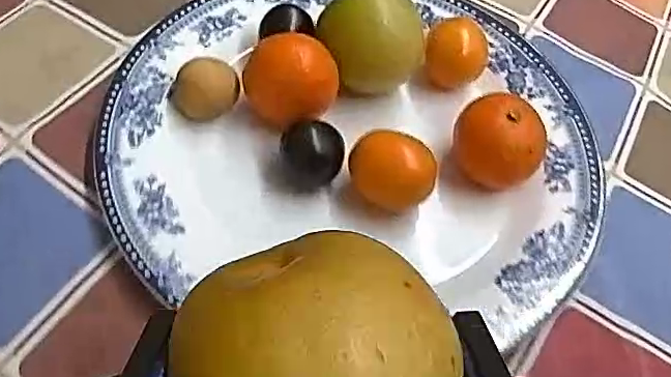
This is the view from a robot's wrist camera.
**Question:** If one sentence says the small brown round fruit at pixel (204, 89) is not left of centre and another says the small brown round fruit at pixel (204, 89) is not right of centre, which sentence is correct, the second or the first?
(a) the first
(b) the second
**Answer:** b

**Question:** Suppose you stand behind the camera facing the same way. Which shoulder, left or right, is the small brown round fruit at pixel (204, 89) closer to?
(a) right
(b) left
**Answer:** b

